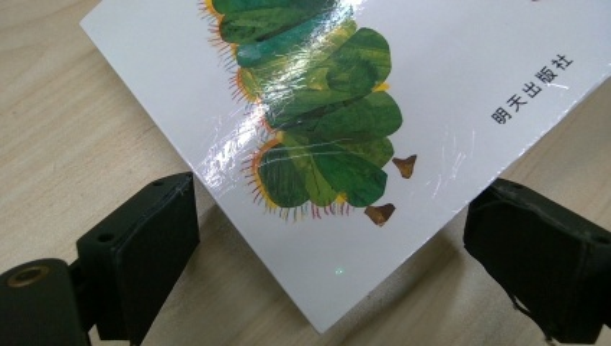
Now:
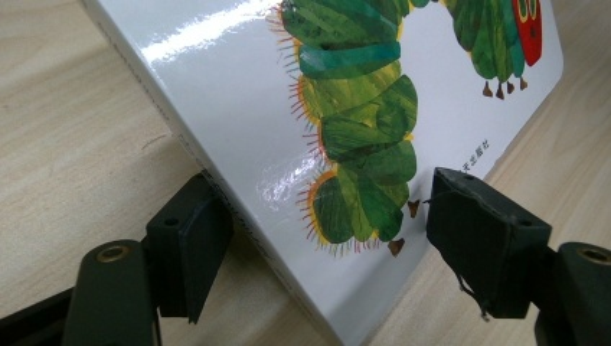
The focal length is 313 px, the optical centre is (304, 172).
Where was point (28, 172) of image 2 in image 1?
[34, 171]
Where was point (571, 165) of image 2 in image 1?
out of view
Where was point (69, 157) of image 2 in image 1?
[70, 155]
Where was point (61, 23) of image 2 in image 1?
[59, 28]
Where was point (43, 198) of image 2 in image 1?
[48, 195]
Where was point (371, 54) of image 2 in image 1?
moved
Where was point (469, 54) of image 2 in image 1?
out of view
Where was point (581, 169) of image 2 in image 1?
out of view
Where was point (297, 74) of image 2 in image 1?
moved
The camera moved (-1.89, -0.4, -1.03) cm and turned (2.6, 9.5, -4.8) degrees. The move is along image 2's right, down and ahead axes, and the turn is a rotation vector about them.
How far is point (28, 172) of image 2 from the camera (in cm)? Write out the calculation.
Same point in image 1: (34, 171)
Lens distortion: small
Without the rotation = (34, 171) rotated by (-2.6, -9.5, 4.8) degrees = (-72, 157)
Parallax in x = -72 − 28 = -100 px
Pixels from centre = -72 − 304 = -376 px
Depth = (focal length × move right − pixels from centre × move ahead) / parallax = (313 × (-1.89) − (-376) × (-1.03)) / (-100) = (-591.57 − 387.28) / (-100) = -978.85 / (-100) = 9.8 cm
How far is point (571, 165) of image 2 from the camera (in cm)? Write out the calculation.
Same point in image 1: out of view, so can't triangulate
Estimated depth ≈ 15.8 cm
